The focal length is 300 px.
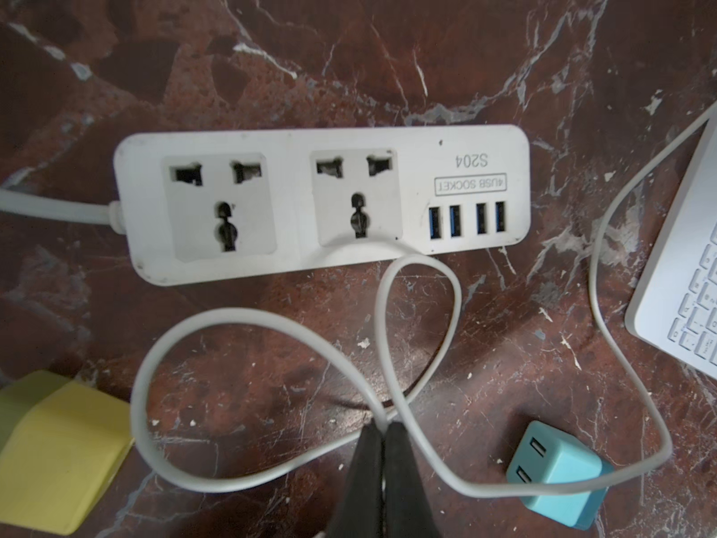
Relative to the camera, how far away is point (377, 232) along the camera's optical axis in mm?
121

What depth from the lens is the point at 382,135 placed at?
0.117 m

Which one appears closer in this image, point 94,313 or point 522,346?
point 94,313

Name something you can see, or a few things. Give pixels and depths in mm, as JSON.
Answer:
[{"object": "white power strip", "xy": [319, 200], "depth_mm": 117}]

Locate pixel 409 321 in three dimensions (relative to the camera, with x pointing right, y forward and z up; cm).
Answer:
(2.8, 16.0, -2.6)

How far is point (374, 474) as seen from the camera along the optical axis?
7.2 cm

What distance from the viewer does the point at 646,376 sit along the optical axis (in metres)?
0.190

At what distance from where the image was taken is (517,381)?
17.5 cm

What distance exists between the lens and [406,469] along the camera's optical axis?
0.236 feet

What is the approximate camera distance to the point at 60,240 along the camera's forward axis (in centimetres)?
13.4

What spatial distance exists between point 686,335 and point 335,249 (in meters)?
0.243

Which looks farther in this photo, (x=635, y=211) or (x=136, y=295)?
(x=635, y=211)

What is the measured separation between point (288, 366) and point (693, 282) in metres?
0.260

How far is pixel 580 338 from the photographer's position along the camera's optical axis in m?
0.178

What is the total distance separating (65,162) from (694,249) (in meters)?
0.342

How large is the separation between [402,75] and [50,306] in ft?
0.594

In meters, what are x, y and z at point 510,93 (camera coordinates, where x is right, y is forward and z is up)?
(0.081, 0.153, 0.088)

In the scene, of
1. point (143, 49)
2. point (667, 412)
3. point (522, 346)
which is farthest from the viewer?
point (667, 412)
